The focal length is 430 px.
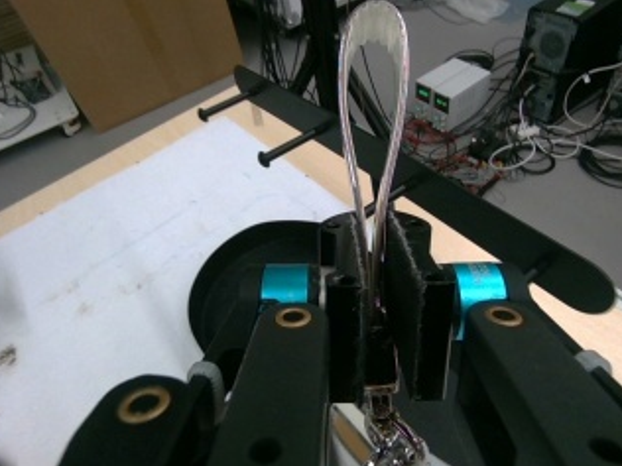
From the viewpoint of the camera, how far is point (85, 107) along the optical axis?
174.2 cm

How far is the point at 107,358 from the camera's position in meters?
0.37

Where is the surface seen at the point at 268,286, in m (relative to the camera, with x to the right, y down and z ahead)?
(-0.008, 0.011, 0.088)

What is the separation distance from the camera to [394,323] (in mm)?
92

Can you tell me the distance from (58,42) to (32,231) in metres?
1.39

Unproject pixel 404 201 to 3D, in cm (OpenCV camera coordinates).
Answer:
(10.1, -3.4, 45.6)

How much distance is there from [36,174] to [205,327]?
1686mm

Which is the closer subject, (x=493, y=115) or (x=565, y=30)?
(x=565, y=30)

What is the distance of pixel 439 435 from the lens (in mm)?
285

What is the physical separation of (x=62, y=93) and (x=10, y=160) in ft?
1.18

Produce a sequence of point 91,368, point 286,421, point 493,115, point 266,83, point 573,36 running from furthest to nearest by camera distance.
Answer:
1. point 493,115
2. point 573,36
3. point 91,368
4. point 266,83
5. point 286,421

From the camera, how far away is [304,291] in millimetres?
86

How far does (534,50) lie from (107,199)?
137.9 cm

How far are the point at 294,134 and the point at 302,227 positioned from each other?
0.676 ft

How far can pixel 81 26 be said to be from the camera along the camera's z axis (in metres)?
1.57

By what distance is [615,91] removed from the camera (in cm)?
134.4

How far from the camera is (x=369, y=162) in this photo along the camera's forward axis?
0.21 metres

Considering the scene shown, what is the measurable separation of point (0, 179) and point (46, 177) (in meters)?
0.21

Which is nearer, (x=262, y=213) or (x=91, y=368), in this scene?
(x=91, y=368)

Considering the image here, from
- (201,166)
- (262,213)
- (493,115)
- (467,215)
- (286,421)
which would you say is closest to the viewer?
(286,421)

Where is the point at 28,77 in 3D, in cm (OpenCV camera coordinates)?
(-121.2, -66.9, 187.2)

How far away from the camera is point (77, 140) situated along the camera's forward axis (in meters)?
1.82

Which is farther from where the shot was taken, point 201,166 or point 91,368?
point 201,166
